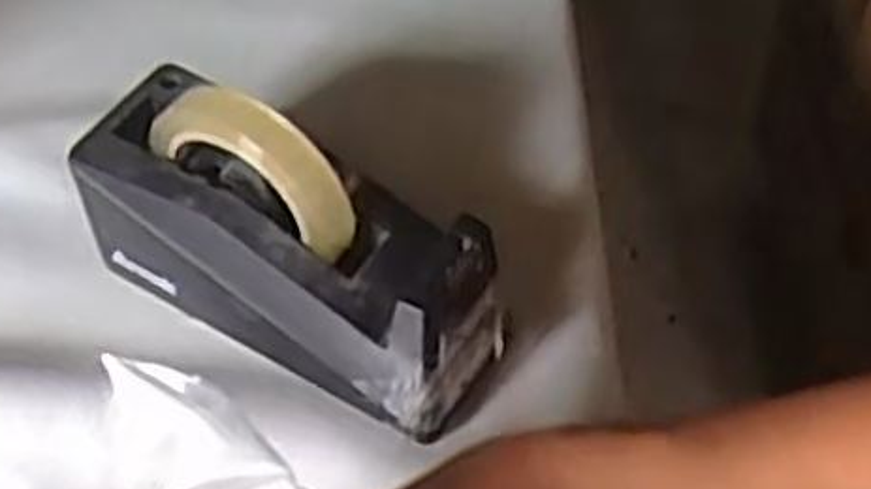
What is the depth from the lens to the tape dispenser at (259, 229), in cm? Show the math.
Edge pixels: (84, 134), (501, 358)
Real span across the line of sight ≈ 21.9 cm
Span in the image = √((501 - 84)² + (358 - 134)²) = 473 px
Focal length ≈ 1200 px
Depth = focal length · real span / span in the image = 1200 · 21.9 / 473 = 55.6 cm
